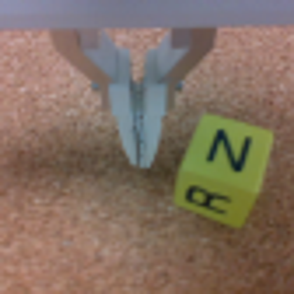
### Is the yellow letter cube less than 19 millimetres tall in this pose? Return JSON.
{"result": false}

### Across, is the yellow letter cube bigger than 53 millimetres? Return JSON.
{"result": false}

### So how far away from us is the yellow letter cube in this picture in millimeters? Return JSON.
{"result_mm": 155}

